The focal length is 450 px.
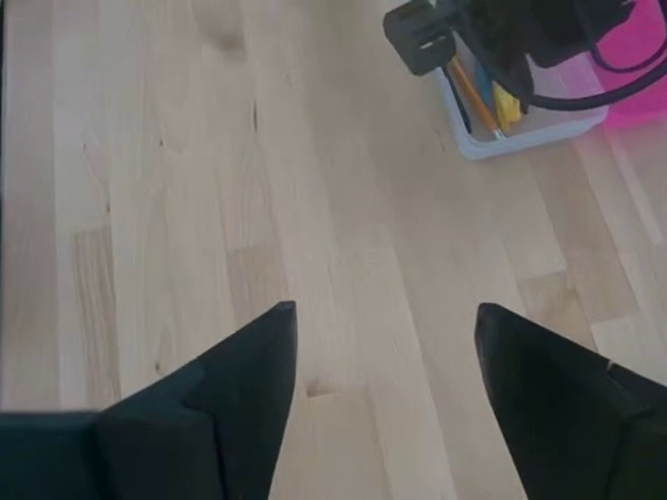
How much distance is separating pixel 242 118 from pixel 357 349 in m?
0.23

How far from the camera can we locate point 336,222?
38.8 centimetres

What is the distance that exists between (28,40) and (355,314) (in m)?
0.42

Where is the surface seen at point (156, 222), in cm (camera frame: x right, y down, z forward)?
(-15.3, -2.3, 38.9)

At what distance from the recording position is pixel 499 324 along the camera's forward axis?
0.292 feet

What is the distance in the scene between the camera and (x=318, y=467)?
332 millimetres

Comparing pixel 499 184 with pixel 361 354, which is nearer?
pixel 361 354

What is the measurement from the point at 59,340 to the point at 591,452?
1.297ft

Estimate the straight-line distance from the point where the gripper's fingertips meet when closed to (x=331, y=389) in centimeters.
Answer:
25.6

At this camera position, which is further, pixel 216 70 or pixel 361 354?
pixel 216 70

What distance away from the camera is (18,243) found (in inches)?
15.15

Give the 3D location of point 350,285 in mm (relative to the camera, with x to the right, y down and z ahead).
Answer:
(14, 29, 372)

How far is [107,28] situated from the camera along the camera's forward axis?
0.45 m

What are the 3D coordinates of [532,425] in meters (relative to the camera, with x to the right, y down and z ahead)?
(0.035, 0.031, 0.078)

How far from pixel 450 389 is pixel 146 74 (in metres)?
0.40

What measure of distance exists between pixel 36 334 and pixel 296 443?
0.741 ft

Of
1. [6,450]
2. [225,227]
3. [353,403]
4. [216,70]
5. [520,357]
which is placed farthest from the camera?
[216,70]

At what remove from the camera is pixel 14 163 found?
40.7 cm

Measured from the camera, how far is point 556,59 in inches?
11.39

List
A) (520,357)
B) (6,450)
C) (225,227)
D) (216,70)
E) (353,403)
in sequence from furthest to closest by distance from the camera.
(216,70) → (225,227) → (353,403) → (520,357) → (6,450)

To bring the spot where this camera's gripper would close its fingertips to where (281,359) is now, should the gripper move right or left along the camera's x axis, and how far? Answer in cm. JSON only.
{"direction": "left", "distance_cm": 2.3}

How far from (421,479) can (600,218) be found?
0.879 ft

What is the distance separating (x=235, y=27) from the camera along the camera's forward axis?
45.0cm

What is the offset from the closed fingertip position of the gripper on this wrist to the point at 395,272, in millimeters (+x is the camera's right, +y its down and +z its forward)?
(39, 1, 266)

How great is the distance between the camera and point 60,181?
0.40m

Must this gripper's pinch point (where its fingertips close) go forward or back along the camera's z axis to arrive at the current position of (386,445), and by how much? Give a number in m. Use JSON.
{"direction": "forward", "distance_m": 0.227}
